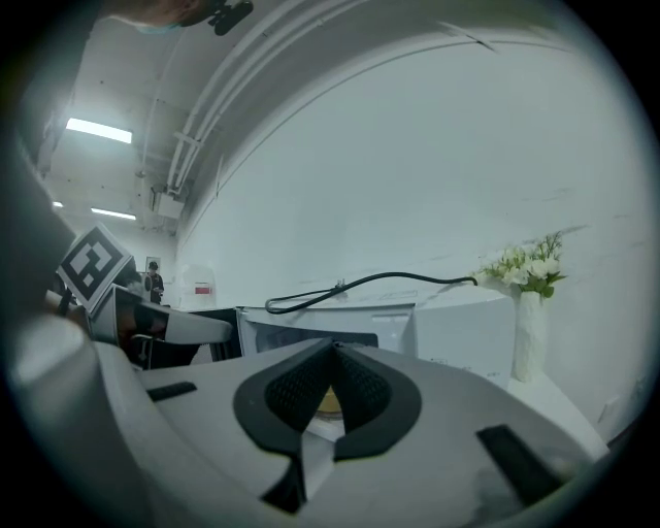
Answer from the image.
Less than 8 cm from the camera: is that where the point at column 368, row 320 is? No
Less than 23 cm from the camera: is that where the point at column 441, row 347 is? Yes
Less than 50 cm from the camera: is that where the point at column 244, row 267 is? No
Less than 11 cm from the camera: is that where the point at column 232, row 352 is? No
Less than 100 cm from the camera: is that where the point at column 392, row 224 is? Yes
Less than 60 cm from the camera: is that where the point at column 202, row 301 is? No
